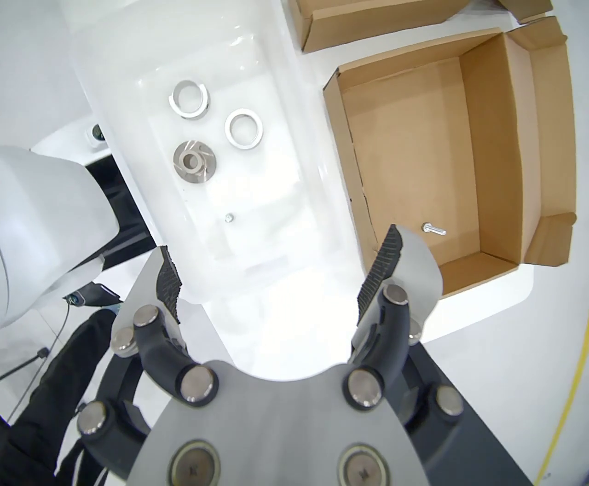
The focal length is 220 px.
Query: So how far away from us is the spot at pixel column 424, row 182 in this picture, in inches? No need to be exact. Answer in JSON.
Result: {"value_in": 13}
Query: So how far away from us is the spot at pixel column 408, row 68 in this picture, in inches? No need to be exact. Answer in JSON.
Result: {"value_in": 11}
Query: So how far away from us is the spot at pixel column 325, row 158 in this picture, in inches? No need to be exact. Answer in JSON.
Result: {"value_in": 12}
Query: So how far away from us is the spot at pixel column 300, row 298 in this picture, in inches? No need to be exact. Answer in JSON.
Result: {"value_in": 15}
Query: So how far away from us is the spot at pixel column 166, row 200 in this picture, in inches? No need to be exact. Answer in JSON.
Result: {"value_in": 12}
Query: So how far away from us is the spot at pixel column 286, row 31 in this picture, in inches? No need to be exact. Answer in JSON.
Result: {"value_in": 10}
